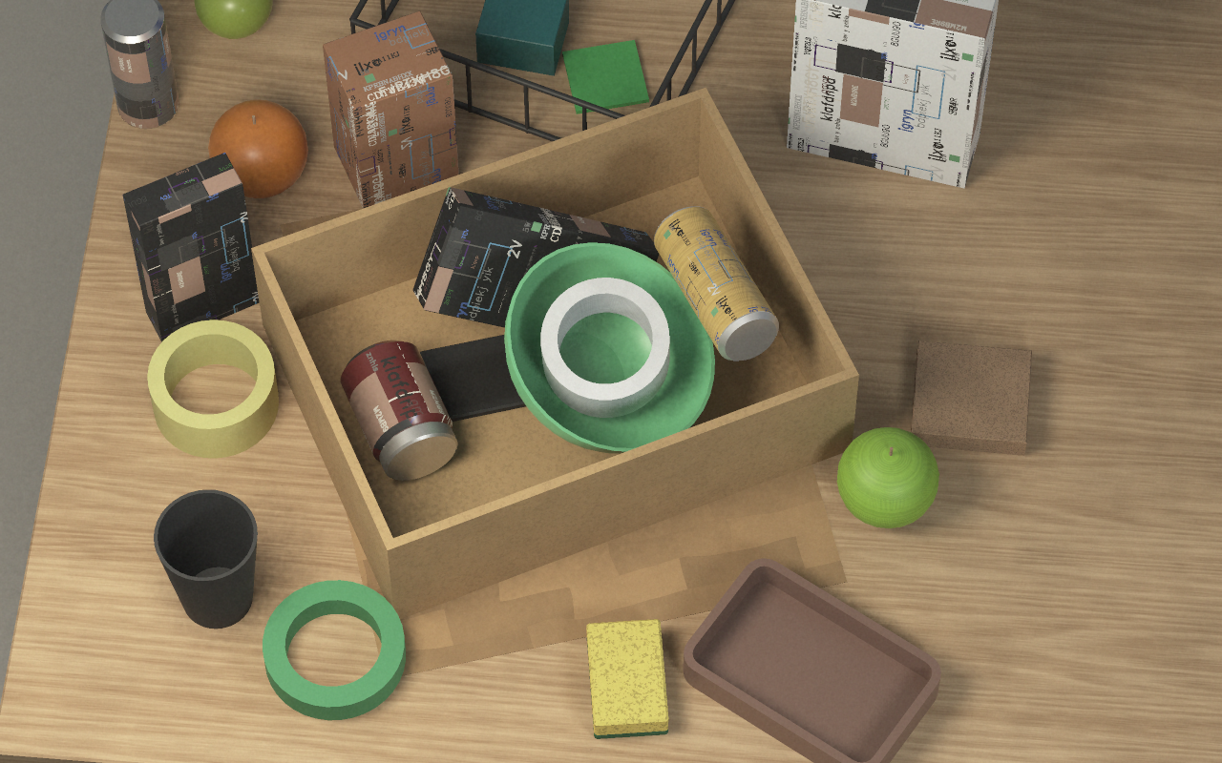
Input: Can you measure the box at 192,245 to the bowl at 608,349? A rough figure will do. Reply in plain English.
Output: Straight line: 1 ft.
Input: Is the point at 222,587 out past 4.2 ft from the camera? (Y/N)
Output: Y
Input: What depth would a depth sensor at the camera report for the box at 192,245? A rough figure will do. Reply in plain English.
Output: It's about 10 ft away.
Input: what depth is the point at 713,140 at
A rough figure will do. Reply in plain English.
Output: Approximately 11 ft.
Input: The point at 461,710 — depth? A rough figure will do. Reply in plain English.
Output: The depth is 10 ft.
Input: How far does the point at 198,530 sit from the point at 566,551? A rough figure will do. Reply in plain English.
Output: Just about 1 ft.
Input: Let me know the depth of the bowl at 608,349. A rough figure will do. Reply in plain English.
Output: Somewhere near 11 ft.
